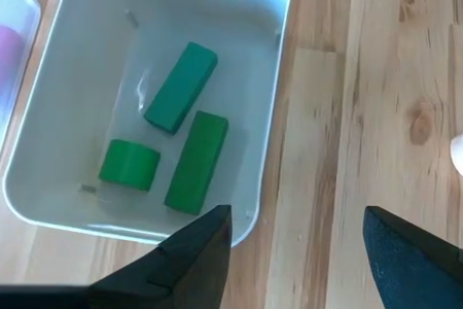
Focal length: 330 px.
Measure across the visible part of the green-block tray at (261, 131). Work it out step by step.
Actual size: about 15.8 cm
Edge pixels: (35, 82), (270, 117)
Apparent size = sqrt((270 - 35)^2 + (117 - 82)^2) = 238 px
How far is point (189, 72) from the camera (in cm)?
26.5
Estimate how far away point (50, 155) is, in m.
0.20
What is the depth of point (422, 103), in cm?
28.0
